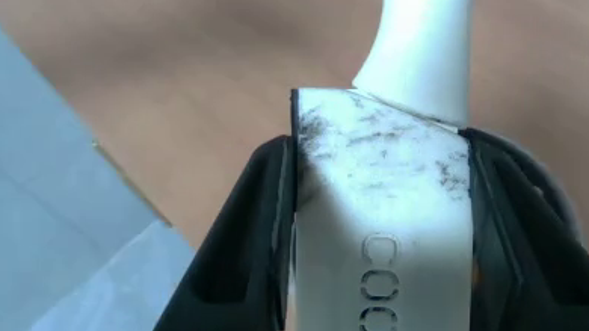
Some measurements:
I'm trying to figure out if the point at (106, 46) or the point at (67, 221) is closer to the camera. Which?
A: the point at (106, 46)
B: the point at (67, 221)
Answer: A: the point at (106, 46)
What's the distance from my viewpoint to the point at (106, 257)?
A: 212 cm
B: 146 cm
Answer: B: 146 cm
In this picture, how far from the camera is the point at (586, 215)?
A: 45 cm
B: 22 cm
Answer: A: 45 cm
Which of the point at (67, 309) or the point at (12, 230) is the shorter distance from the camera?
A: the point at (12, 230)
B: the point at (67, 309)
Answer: A: the point at (12, 230)
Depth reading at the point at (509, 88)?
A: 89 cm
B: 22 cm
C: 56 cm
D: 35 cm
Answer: C: 56 cm
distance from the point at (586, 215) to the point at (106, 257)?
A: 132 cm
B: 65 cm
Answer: A: 132 cm
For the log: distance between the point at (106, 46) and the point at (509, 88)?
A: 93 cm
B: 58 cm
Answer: B: 58 cm
